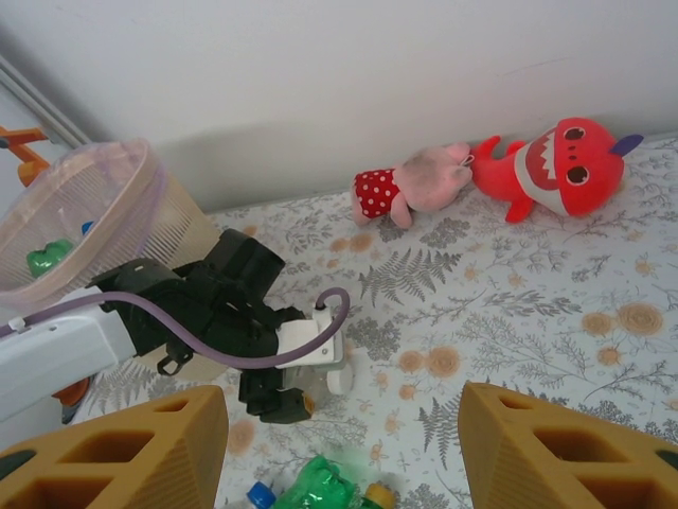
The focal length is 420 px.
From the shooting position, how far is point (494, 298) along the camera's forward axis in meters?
0.531

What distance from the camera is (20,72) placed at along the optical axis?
29.69 inches

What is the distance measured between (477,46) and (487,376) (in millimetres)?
431

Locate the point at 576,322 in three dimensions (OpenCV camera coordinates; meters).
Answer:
(0.269, 0.079, 0.471)

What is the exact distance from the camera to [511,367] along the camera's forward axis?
472 millimetres

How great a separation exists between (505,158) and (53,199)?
66.3cm

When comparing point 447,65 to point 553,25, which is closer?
point 553,25

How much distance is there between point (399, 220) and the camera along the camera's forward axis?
2.120 feet

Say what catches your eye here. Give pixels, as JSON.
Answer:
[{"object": "small white bracket", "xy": [306, 337]}, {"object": "thin purple cable", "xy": [342, 313]}]

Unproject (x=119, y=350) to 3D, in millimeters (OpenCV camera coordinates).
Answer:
(-177, 78, 332)

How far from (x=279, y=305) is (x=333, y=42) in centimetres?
40.8

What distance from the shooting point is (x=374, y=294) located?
0.614 metres

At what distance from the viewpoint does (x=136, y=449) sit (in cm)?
7.2

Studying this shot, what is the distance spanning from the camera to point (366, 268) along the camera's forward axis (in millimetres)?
651

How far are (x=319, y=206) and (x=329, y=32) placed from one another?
30.4 cm

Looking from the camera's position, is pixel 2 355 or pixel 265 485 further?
pixel 265 485

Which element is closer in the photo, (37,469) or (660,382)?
(37,469)

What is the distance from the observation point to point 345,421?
1.691 feet
